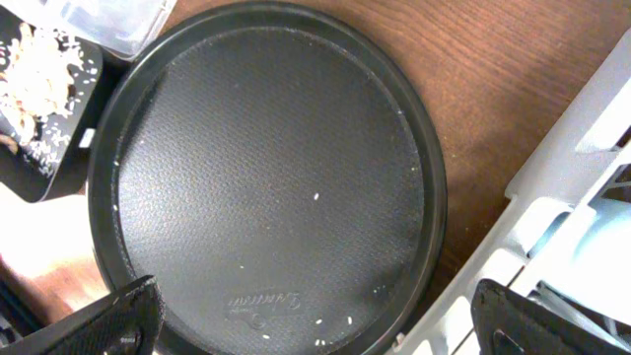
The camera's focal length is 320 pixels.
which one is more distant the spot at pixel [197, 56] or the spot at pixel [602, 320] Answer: the spot at pixel [197, 56]
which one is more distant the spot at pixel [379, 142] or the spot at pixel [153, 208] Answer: the spot at pixel [153, 208]
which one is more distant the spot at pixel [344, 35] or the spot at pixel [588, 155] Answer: the spot at pixel [344, 35]
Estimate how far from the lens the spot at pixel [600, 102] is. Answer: 0.202 m
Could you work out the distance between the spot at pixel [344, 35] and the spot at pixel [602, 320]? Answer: 0.294 m
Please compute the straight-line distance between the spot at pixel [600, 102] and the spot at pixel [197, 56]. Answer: 0.337 m
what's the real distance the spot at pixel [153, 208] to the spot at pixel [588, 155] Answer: 0.370 m
